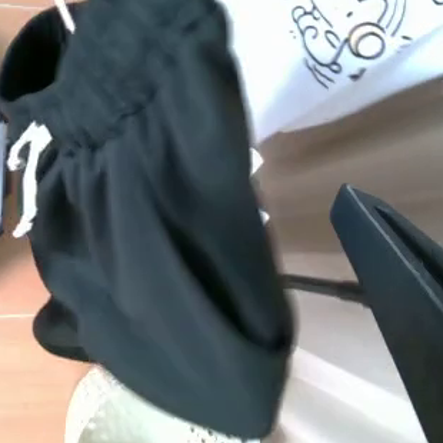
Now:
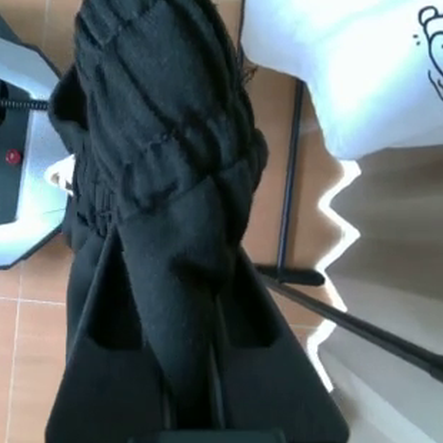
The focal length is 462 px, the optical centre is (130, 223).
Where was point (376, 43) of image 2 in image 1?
[262, 40]
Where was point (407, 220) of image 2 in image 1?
[306, 194]
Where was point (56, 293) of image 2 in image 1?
out of view
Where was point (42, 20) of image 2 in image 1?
out of view
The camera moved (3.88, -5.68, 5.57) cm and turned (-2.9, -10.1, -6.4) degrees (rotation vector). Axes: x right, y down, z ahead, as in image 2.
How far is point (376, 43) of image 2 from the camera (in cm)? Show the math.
In image 1: (262, 40)
Lens distortion: small
Corrected for the turn = (262, 40) rotated by (2.9, 10.1, 6.4) degrees = (383, 20)
Disparity in y = 20 - 43 = -23 px
Pixels from centre = 20 - 223 = -203 px
Depth = (focal length * move down - pixels from centre * move ahead) / disparity = (462 * (-5.68) - (-203) * 5.57) / (-23) = (-2624.16 - (-1130.71)) / (-23) = -1493.45 / (-23) = 64.9 cm
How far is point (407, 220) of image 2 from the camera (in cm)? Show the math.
In image 1: (306, 194)
Lens distortion: small
Corrected for the turn = (306, 194) rotated by (2.9, 10.1, 6.4) degrees = (412, 193)
Disparity in y = 193 - 220 = -27 px
Pixels from centre = 193 - 223 = -30 px
Depth = (focal length * move down - pixels from centre * move ahead) / disparity = (462 * (-5.68) - (-30) * 5.57) / (-27) = (-2624.16 - (-167.1)) / (-27) = -2457.06 / (-27) = 91.0 cm
